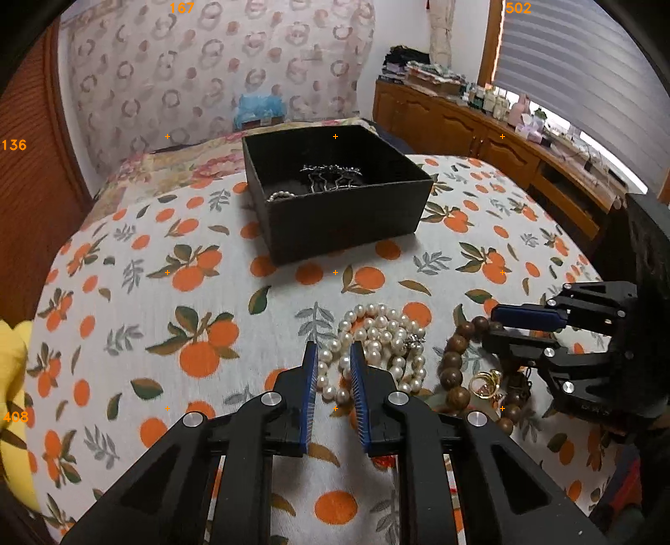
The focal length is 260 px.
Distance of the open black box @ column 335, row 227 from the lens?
17.6 cm

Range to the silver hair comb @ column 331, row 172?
25.0 cm

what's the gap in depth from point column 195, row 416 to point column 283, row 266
12.1 cm

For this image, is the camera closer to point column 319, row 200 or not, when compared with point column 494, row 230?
yes

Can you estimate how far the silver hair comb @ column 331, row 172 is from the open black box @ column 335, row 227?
10.7 cm

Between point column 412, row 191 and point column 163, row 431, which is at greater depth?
point column 412, row 191

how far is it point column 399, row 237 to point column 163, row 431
22.7 cm

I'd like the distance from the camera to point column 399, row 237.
21.5 cm

